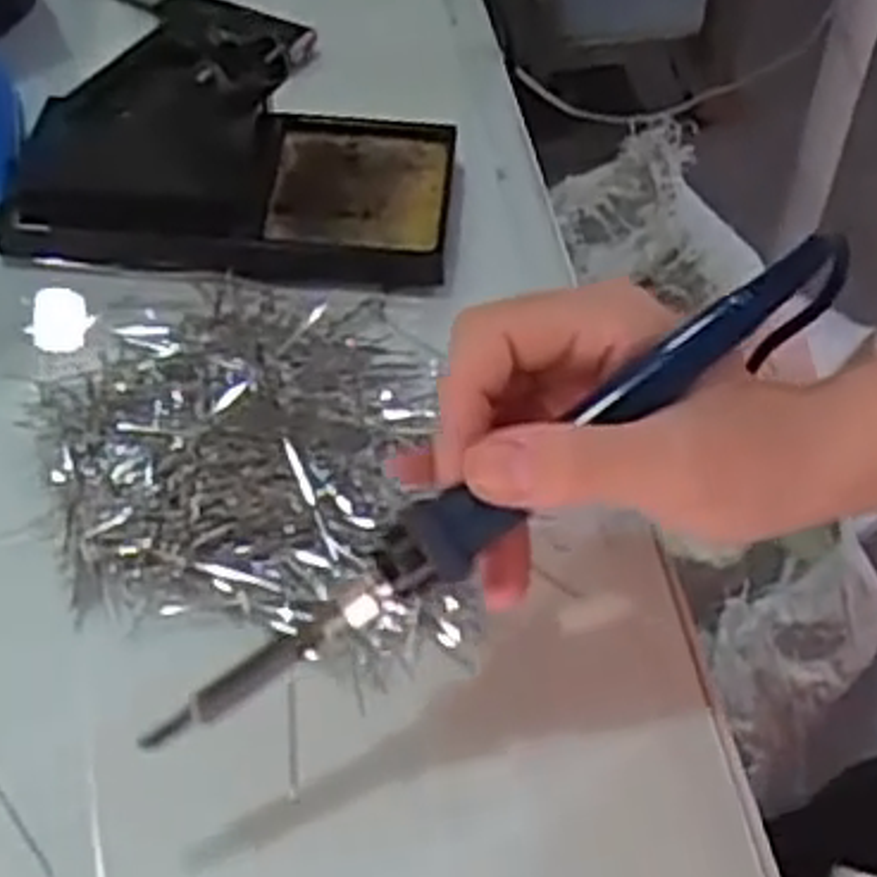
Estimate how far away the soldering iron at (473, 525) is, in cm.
35.3
